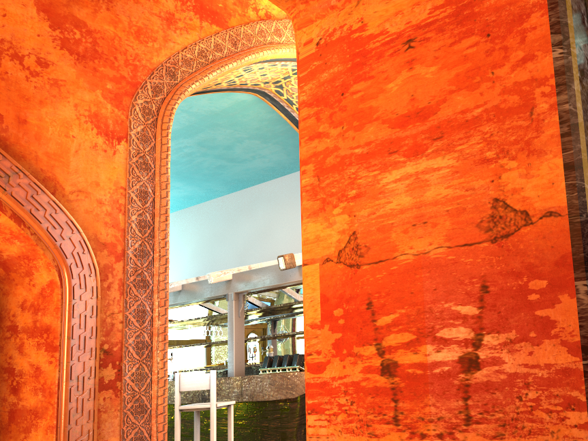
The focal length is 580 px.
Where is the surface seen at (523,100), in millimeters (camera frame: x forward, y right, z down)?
(1734, 697, -376)

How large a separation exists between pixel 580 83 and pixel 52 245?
317cm

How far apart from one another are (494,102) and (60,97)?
3.10 m

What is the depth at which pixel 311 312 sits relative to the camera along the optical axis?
2.22 meters

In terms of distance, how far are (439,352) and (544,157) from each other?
27.1 inches

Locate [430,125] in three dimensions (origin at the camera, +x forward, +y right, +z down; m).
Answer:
(1.97, 0.46, -0.33)

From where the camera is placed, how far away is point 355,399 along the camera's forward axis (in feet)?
6.56

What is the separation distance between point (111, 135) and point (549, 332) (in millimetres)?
3457

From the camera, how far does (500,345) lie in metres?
1.64

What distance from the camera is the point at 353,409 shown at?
78.6 inches

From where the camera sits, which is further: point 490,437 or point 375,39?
point 375,39

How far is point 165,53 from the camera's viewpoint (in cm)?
474

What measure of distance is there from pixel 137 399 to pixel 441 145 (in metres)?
2.90

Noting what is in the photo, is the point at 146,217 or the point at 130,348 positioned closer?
the point at 130,348

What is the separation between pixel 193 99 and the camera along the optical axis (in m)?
7.25

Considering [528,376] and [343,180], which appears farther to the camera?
[343,180]

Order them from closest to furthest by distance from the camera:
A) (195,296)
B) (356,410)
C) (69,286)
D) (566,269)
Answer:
(566,269), (356,410), (69,286), (195,296)

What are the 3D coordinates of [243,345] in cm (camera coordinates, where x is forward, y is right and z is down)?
(790, -63, 166)

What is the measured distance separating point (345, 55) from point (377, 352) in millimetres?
1150

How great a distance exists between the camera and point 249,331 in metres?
9.81

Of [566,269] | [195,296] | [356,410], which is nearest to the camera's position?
[566,269]

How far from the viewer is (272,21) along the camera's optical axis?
556cm

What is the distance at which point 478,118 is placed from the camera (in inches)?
72.4
